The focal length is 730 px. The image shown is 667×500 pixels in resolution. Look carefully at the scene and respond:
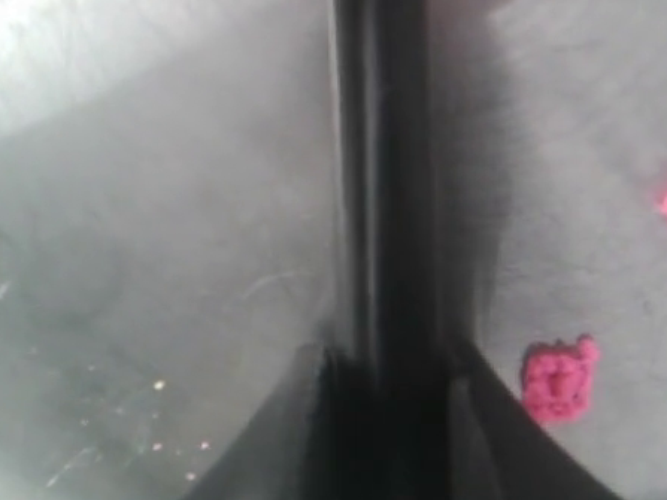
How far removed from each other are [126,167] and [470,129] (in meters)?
0.056

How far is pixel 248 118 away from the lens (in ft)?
0.384

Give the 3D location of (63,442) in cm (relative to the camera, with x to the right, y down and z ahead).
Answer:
(-4.8, 3.4, 13.5)

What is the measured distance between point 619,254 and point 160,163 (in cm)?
7.5

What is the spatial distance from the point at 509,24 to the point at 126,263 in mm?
73

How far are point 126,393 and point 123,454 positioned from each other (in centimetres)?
1.2

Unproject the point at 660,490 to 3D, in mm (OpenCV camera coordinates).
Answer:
(55, 41, 123)

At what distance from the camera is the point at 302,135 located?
0.116 meters

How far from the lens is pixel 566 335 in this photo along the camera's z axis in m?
0.120

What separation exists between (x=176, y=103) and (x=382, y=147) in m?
0.034

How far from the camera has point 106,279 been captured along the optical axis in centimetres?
12.7

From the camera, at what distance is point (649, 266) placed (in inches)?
4.52

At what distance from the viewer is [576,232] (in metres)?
0.116

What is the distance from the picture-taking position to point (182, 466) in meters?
0.133

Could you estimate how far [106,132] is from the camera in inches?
4.74

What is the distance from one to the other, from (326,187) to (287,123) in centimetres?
1.2

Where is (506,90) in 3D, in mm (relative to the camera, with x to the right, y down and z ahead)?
(27, -25, 112)

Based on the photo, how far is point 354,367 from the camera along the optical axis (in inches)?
4.42
